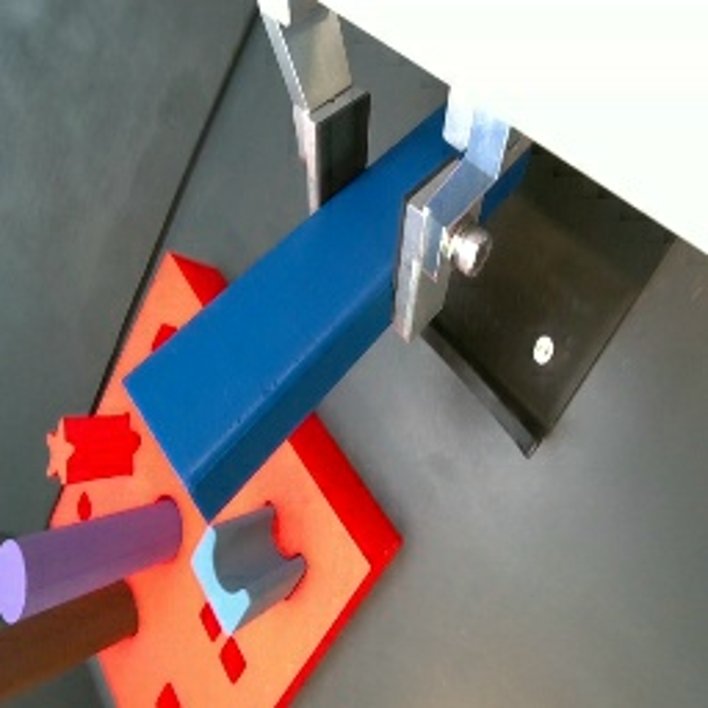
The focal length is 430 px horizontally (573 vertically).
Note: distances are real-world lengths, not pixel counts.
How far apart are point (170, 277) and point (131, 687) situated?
0.236 metres

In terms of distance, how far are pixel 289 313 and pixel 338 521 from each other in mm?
145

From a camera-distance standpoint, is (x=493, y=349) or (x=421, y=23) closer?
(x=421, y=23)

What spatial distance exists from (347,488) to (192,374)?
0.174 meters

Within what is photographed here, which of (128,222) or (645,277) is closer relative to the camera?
(645,277)

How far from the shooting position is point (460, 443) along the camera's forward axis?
0.266 metres

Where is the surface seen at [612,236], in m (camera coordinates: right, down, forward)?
(0.135, -0.046, 0.217)

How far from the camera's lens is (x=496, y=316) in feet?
0.824

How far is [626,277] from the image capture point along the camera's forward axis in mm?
221

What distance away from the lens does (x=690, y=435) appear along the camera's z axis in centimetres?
21.2

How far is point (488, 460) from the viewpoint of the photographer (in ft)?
0.846

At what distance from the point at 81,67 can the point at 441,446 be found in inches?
13.95

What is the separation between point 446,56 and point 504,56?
0.013m

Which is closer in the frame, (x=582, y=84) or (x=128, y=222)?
(x=582, y=84)

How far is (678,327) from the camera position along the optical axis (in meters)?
0.216

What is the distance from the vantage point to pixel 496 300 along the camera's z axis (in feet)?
0.826

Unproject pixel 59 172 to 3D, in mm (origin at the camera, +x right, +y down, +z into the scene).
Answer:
(-244, -118, 365)

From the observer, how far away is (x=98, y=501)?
0.357 m

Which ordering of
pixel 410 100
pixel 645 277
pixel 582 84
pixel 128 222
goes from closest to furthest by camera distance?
pixel 582 84
pixel 645 277
pixel 410 100
pixel 128 222

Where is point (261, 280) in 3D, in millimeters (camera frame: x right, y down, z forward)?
(-26, -18, 134)

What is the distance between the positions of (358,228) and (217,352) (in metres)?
0.055

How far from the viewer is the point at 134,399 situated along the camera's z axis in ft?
0.381

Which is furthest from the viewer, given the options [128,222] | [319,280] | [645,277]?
[128,222]
